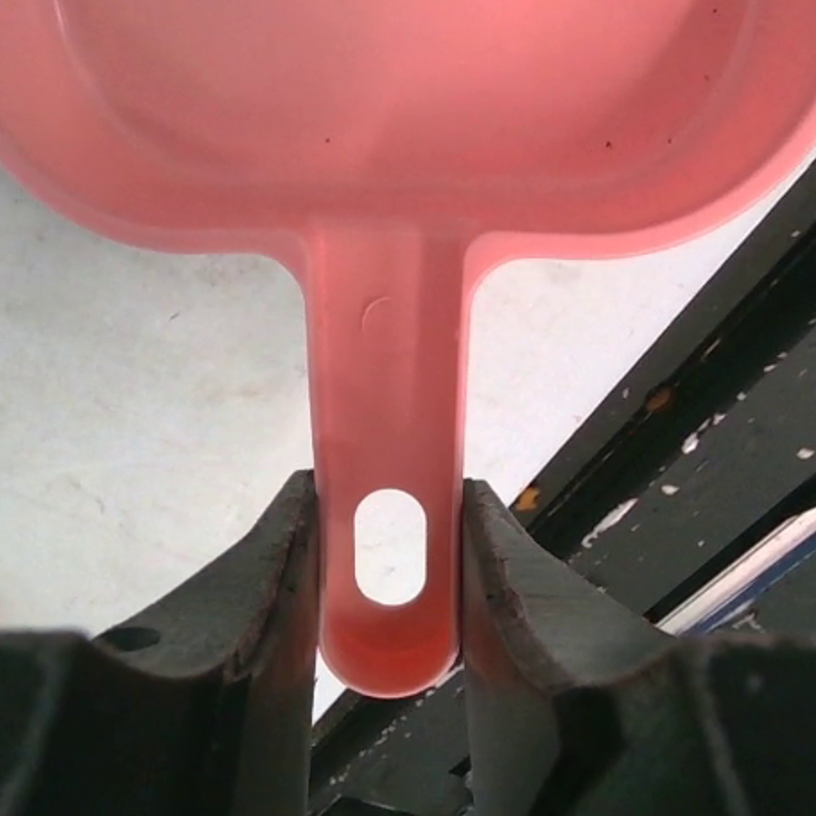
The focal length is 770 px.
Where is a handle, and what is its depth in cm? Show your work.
Position in the image: (386, 286)
Opposite edges: (386, 226), (386, 696)
Size in the image = 696 - 226 = 470 px
Real size ≈ 8.0 cm
Depth = focal length * real size / size in the image = 770 * 8.0 / 470 = 13.1 cm
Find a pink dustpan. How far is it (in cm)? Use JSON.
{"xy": [397, 128], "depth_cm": 13.8}
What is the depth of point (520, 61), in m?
0.134
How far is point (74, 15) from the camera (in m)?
0.134
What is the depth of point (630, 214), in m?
0.123
